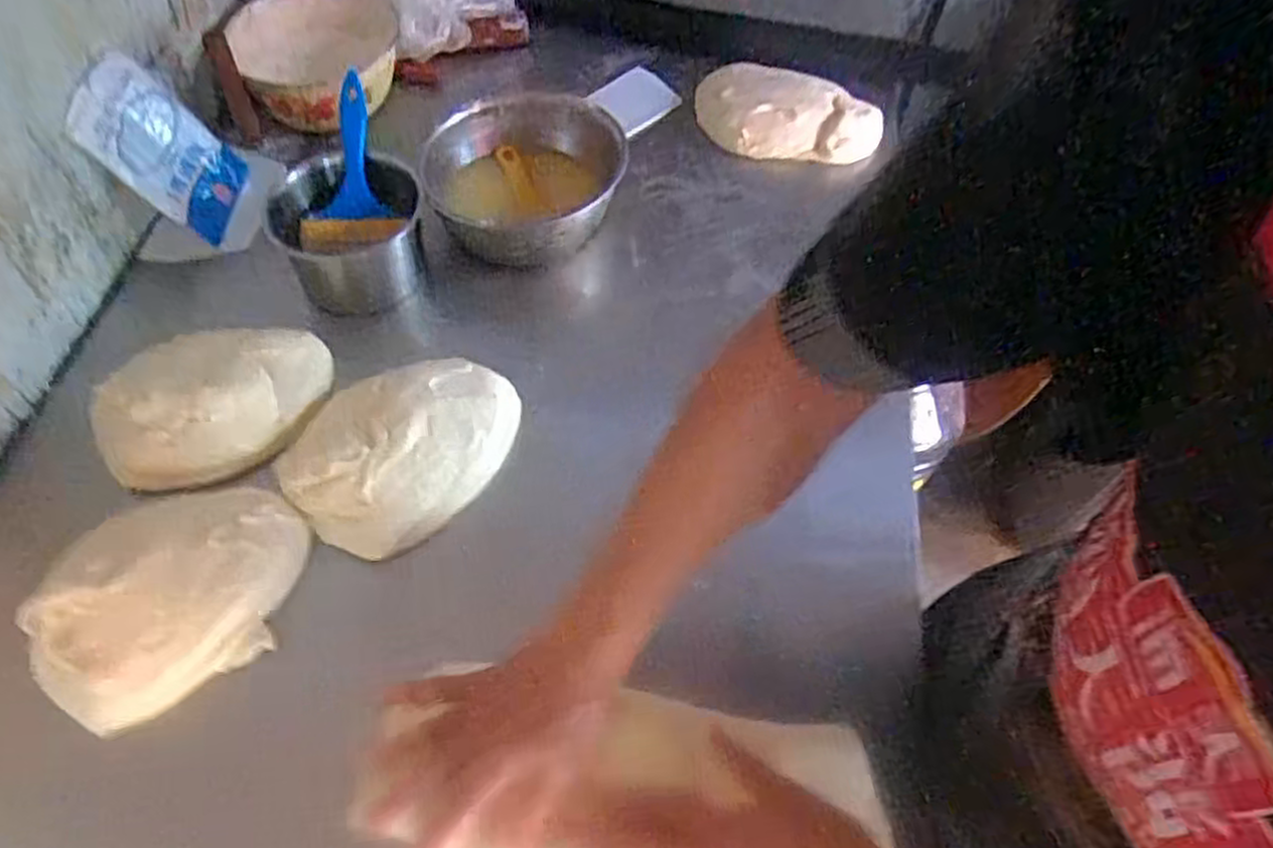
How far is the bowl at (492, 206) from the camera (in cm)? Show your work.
Edge pixels: (420, 173), (625, 173)
Real size parallel to the image plane ~ 21.3 cm
Size in pixels = 625 - 420 = 205 px
Focal length ~ 760 px
Distance from the camera = focal length * real size / size in pixels = 760 * 21.3 / 205 = 79.0 cm
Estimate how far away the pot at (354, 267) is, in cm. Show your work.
Edge pixels: (337, 152), (337, 318)
Real size parallel to the image plane ~ 16.5 cm
Size in pixels = 318 - 152 = 166 px
Distance from the camera = focal length * real size / size in pixels = 760 * 16.5 / 166 = 75.5 cm
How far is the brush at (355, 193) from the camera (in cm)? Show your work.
Edge pixels: (346, 72), (396, 233)
Real size parallel to the image plane ~ 16.5 cm
Size in pixels = sqrt((396 - 346)**2 + (233 - 72)**2) = 169 px
Distance from the camera = focal length * real size / size in pixels = 760 * 16.5 / 169 = 74.2 cm
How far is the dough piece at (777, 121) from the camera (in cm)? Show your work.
Edge pixels: (694, 102), (883, 136)
Real size parallel to the image plane ~ 21.5 cm
Size in pixels = sqrt((883 - 694)**2 + (136 - 102)**2) = 192 px
Distance from the camera = focal length * real size / size in pixels = 760 * 21.5 / 192 = 85.1 cm
